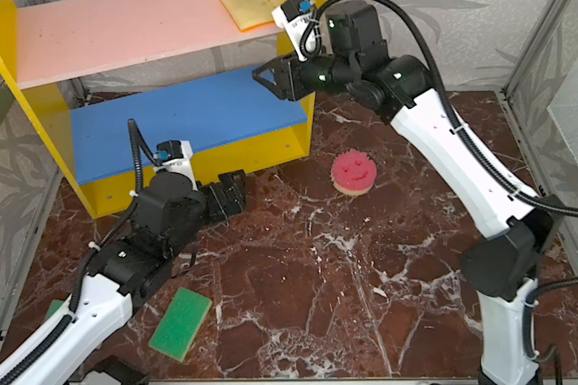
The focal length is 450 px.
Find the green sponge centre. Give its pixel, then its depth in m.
(173, 335), 0.819 m
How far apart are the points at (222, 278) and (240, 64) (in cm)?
56.6
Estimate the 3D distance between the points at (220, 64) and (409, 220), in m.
0.621
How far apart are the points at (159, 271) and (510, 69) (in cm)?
107.9
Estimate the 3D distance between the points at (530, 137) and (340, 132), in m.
0.510
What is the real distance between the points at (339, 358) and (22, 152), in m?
0.796
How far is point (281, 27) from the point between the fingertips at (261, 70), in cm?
10.1
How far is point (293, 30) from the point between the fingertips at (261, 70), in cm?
11.0
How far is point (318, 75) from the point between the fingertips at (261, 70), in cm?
13.4
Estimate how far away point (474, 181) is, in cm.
51.5
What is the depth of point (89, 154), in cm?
93.7
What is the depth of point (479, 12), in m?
1.107
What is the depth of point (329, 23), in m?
0.606
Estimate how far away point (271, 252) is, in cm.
94.2
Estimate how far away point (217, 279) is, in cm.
90.3
